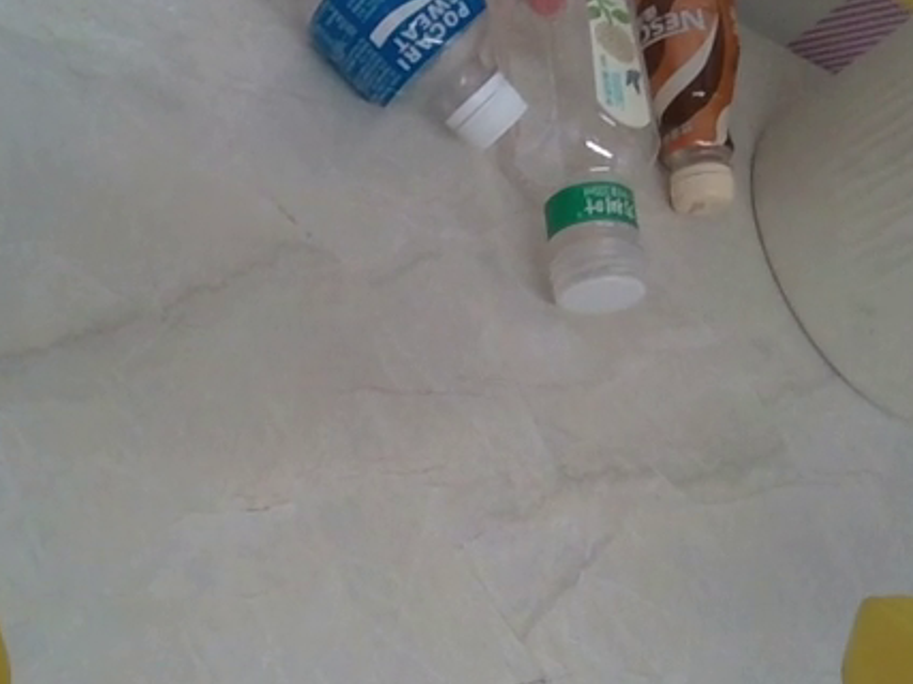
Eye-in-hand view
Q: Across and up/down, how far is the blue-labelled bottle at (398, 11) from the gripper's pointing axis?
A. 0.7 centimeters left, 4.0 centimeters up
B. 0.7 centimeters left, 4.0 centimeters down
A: A.
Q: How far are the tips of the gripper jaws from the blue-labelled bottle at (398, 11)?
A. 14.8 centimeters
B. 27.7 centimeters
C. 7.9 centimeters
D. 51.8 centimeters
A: B.
